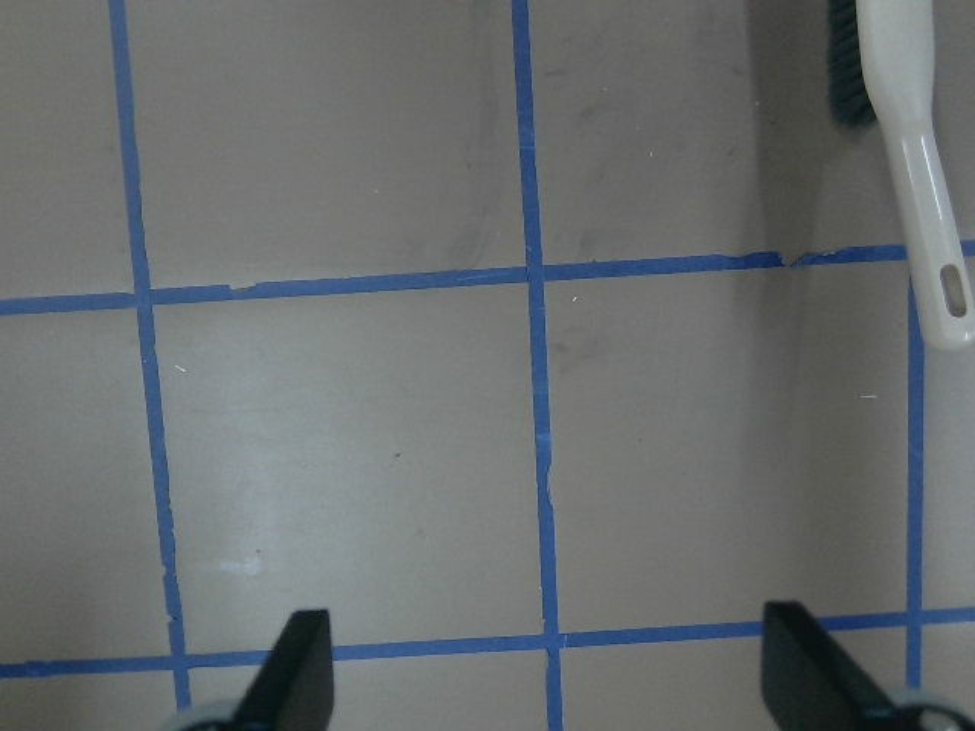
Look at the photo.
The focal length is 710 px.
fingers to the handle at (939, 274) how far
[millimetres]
310 mm
